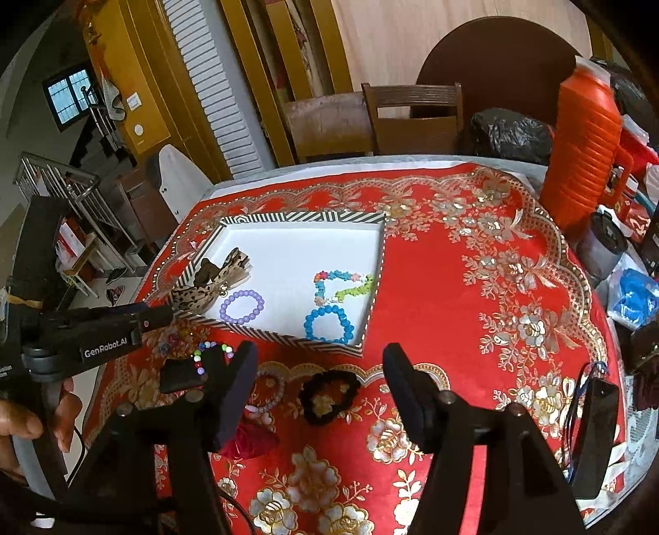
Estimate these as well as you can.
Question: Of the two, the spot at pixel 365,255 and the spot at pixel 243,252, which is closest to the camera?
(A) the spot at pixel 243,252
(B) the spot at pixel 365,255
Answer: (B) the spot at pixel 365,255

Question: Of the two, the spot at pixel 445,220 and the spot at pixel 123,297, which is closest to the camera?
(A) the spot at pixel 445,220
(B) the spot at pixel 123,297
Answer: (A) the spot at pixel 445,220

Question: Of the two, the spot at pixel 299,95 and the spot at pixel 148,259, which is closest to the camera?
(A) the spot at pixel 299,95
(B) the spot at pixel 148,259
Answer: (A) the spot at pixel 299,95

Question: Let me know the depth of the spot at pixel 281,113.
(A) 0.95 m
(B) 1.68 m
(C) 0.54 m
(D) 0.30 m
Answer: (A) 0.95 m

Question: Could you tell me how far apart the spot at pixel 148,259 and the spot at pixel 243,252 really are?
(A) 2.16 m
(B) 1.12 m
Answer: (A) 2.16 m

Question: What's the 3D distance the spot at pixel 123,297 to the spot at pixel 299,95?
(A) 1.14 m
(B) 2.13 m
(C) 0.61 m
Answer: (B) 2.13 m

